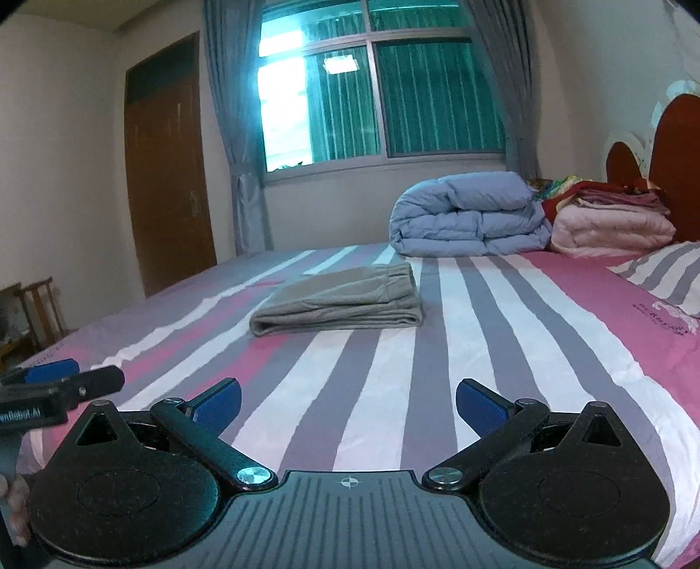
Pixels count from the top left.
Prompt: Guess how far the surface at column 115, row 117 is from the lens. Answer in a sentence.
Response: The camera is 1799 millimetres from the surface at column 115, row 117.

Prompt: Let me know the depth of the surface at column 204, row 378. Tell me briefly.
Response: About 416 millimetres.

Prompt: Judging by depth only, is the surface at column 491, row 209 nearer to the viewer than the surface at column 189, row 479?
Response: nope

Prompt: Need depth of the surface at column 318, row 265 from the camera. Answer in a sentence.
Response: The camera is 1153 millimetres from the surface at column 318, row 265.

